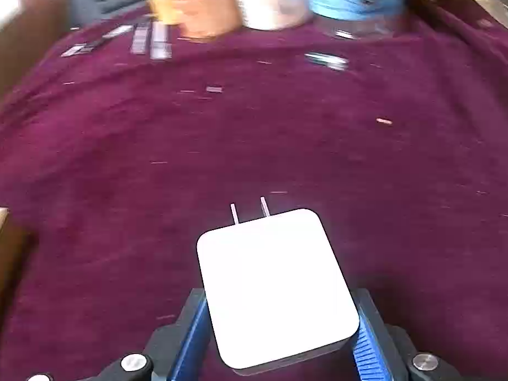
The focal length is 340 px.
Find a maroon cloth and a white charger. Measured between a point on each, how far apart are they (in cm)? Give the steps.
Maroon cloth: at (112, 154), depth ≈ 29.6 cm
White charger: at (278, 296), depth ≈ 10.9 cm
Gap in the image plane ≈ 17.7 cm
Depth gap = 29.6 - 10.9 = 18.7 cm
Total distance = √(gap in the image plane² + depth gap²) = √(17.7² + 18.7²) = 25.7 cm
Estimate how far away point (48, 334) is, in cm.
19.8
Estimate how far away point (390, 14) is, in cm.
30.1
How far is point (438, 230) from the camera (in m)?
0.189
